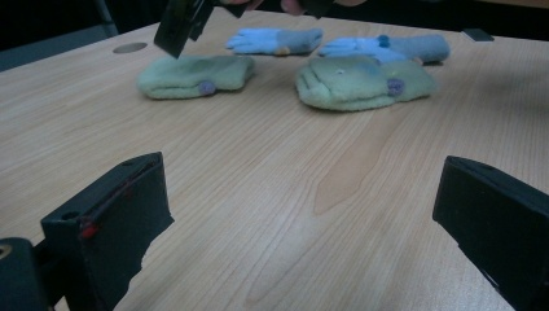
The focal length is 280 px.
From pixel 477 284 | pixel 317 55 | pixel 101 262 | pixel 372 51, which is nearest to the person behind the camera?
pixel 101 262

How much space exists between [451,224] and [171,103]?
0.256 metres

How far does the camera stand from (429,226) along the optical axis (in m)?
0.150

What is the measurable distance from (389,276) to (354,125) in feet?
0.418

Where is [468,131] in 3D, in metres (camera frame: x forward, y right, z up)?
(0.212, 0.147, 0.018)

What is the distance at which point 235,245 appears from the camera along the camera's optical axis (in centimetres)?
14.7

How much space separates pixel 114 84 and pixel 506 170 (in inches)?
14.68

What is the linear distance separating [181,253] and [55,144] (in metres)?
0.171

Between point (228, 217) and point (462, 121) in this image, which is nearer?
point (228, 217)

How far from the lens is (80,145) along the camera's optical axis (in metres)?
0.229

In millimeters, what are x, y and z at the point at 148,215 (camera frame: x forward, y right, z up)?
(78, -35, -17)

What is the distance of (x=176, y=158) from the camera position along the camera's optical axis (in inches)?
8.18

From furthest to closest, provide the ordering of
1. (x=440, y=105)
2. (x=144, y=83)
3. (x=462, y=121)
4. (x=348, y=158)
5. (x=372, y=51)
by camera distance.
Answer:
(x=372, y=51) → (x=144, y=83) → (x=440, y=105) → (x=462, y=121) → (x=348, y=158)

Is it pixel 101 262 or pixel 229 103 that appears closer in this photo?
pixel 101 262

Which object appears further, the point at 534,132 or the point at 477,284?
the point at 534,132

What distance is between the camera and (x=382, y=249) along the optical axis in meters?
0.141

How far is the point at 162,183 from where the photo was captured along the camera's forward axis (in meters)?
0.085

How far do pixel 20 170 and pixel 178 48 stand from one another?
15.4 centimetres

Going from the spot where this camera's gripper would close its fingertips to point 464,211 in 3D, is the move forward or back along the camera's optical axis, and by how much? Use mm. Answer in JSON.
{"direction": "back", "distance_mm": 33}

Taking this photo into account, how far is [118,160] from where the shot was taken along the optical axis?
210 millimetres

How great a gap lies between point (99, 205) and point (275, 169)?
136 millimetres

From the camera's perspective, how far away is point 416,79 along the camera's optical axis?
9.78 inches

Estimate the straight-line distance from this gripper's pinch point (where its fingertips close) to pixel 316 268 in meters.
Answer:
0.053

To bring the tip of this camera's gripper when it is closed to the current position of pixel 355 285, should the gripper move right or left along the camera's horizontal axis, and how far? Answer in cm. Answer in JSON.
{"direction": "right", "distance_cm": 2.7}

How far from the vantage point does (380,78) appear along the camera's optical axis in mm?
238

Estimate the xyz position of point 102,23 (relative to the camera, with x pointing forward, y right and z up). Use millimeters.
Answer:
(1540, -949, 728)

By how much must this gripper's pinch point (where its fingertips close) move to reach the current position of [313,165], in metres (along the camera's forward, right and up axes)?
(0.079, 0.017, 0.001)
